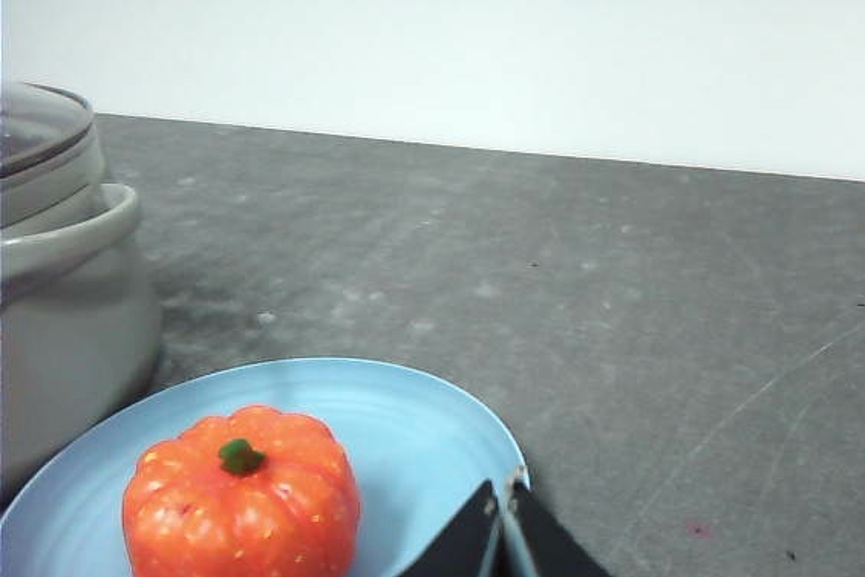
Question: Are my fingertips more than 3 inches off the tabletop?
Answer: Yep.

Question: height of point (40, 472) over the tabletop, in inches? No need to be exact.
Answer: Its height is 1 inch.

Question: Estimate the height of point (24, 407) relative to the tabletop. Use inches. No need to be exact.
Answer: It's 2 inches up.

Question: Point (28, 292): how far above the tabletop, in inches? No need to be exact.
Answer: It's 4 inches up.

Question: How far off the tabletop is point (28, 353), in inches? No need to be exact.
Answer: It's 3 inches up.

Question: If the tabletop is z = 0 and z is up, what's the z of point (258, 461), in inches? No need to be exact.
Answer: It's 2 inches up.

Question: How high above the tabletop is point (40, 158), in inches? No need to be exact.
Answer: Its height is 5 inches.

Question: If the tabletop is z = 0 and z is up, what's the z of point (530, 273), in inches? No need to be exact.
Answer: It's 0 inches up.

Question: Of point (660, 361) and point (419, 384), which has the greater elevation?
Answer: It's point (419, 384).

